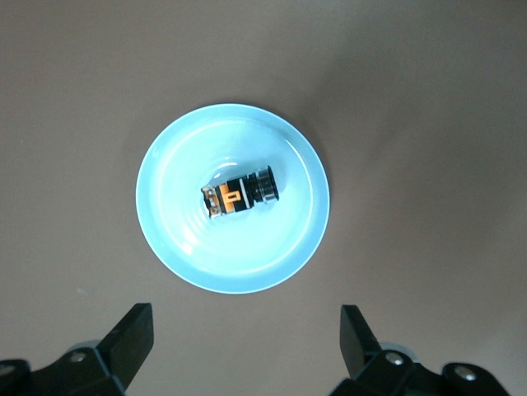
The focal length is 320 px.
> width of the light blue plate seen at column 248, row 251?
I'd put it at 18.5cm.
